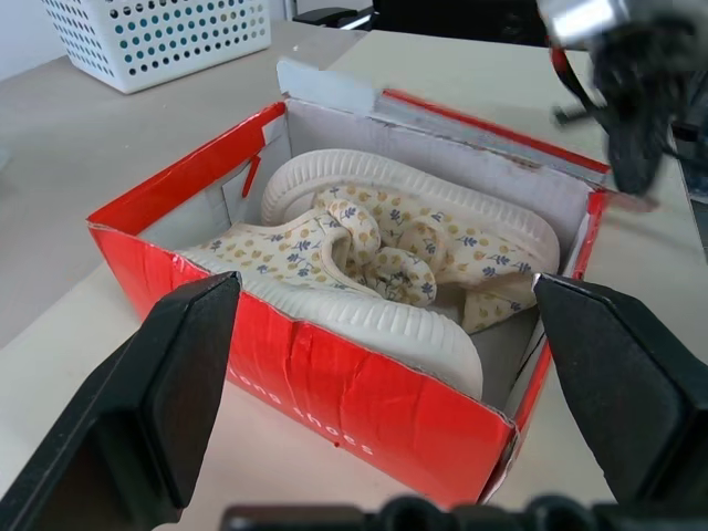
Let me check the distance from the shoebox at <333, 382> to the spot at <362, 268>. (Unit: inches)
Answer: About 3.3 inches
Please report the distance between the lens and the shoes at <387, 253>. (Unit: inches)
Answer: About 8.9 inches
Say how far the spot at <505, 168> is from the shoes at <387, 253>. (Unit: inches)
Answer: About 3.1 inches
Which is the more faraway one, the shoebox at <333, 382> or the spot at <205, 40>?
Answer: The spot at <205, 40>
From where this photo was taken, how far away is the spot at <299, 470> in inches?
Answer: About 7.2 inches
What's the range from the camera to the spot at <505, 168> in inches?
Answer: About 9.2 inches
